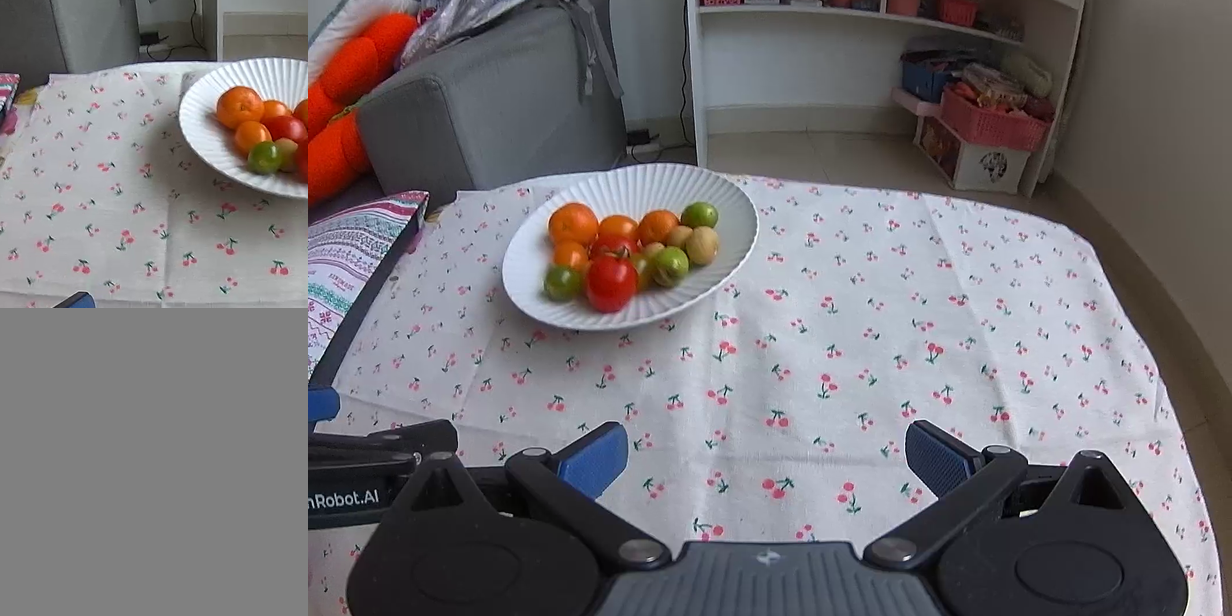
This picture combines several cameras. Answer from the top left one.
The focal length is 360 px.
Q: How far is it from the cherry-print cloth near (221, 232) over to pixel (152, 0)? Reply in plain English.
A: Roughly 28.8 inches.
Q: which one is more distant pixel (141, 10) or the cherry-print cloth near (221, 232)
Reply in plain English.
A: Pixel (141, 10) sits farther back.
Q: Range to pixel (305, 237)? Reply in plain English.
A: Looks like 10.1 inches.
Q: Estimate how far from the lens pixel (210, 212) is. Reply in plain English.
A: Maybe 11.3 inches.
